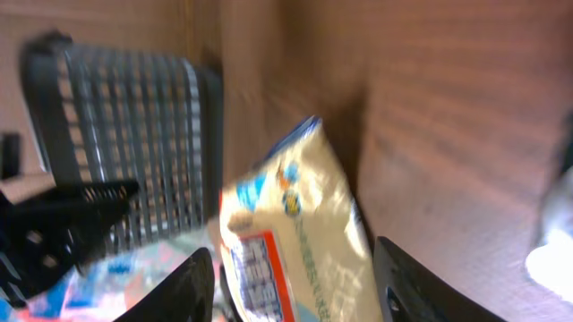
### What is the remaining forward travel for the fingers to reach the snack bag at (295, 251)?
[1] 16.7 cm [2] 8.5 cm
2

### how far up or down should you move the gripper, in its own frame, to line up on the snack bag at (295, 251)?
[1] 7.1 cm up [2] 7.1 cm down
2

